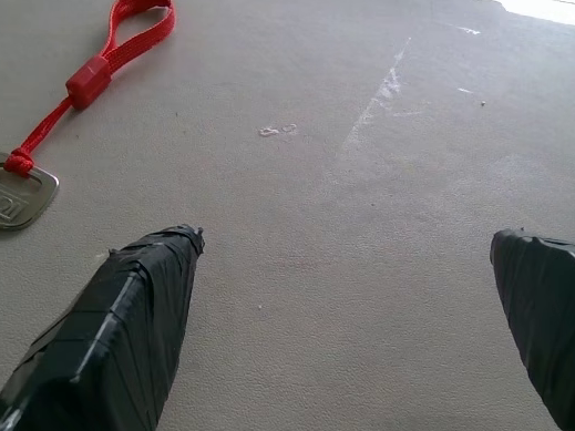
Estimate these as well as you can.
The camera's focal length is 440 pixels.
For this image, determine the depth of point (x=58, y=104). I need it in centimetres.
15.0
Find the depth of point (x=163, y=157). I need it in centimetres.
14.4
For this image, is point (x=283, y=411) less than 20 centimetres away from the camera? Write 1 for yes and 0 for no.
1
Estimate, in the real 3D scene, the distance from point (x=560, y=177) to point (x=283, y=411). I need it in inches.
5.6
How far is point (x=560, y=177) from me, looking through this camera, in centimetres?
17.1
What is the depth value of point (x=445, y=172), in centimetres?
16.2
